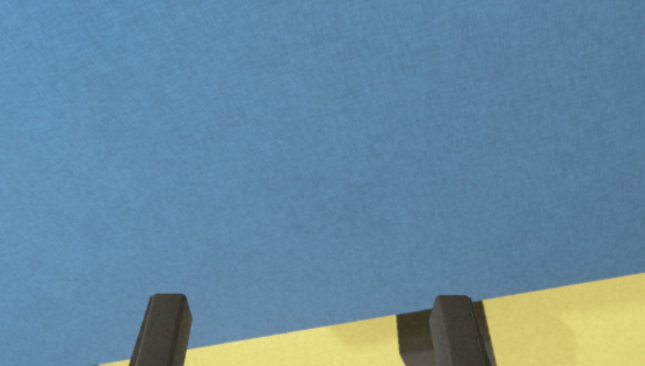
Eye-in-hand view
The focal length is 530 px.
Q: In this picture, how far from the camera is the spot at pixel 618,143?
A: 437 millimeters from the camera.
Q: i need the depth for the spot at pixel 31,202
A: Estimated at 499 millimeters.
Q: depth from camera for the spot at pixel 482,150
A: Looks like 445 millimeters.
Q: Is the distance from the camera to the spot at pixel 367,23 greater than the distance to the spot at pixel 98,119? Yes or no?
A: no
Q: Find the distance between the spot at pixel 98,119 and the spot at pixel 31,202.
A: My estimate is 136 millimeters.
Q: Can you measure the spot at pixel 482,150 to the spot at pixel 603,38?
A: Straight line: 118 millimeters.
